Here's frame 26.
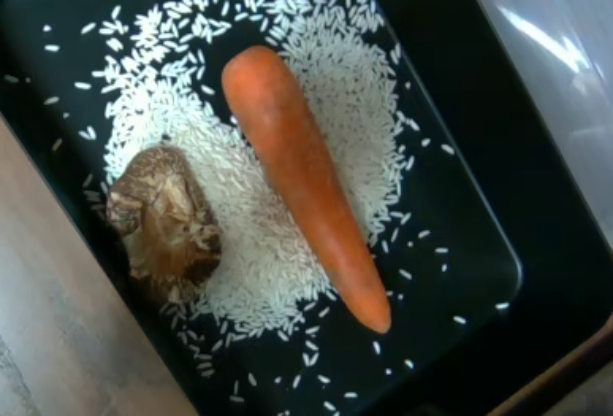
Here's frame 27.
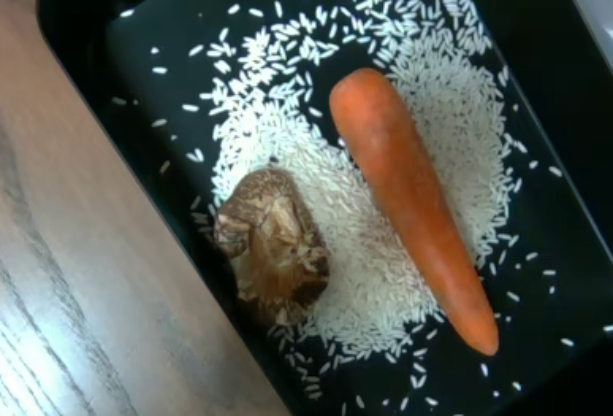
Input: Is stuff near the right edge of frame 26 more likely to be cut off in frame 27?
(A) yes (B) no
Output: (A)
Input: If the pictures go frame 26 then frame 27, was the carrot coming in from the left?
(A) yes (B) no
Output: (A)
